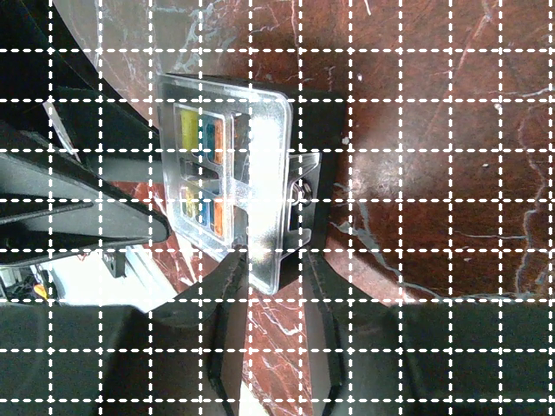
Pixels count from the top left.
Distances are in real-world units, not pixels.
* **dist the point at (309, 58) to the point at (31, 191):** 12.7cm
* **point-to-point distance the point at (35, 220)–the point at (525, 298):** 19.2cm
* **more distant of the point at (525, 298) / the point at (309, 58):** The point at (309, 58)
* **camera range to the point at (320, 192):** 14.0cm
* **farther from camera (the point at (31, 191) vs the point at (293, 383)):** The point at (293, 383)
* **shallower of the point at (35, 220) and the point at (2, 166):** The point at (2, 166)
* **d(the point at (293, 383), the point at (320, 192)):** 13.4cm
